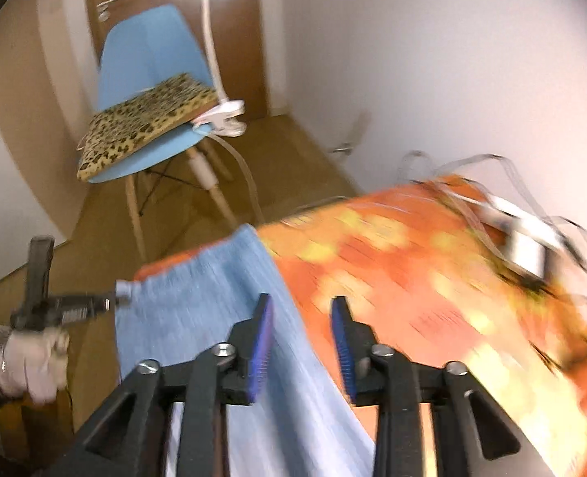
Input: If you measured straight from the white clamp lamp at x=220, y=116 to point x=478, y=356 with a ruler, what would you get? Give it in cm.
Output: Around 62.8 centimeters, point to point.
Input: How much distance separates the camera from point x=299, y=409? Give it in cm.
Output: 17.7 centimeters from the camera.
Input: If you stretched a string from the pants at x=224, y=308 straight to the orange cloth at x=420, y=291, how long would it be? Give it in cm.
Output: About 23.7 centimeters, straight-line.
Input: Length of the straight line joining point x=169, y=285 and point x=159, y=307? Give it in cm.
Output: Close to 3.3 centimeters.
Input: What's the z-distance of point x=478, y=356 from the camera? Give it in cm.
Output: Estimated at 21.5 centimeters.
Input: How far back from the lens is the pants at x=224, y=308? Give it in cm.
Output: Roughly 25.1 centimeters from the viewpoint.
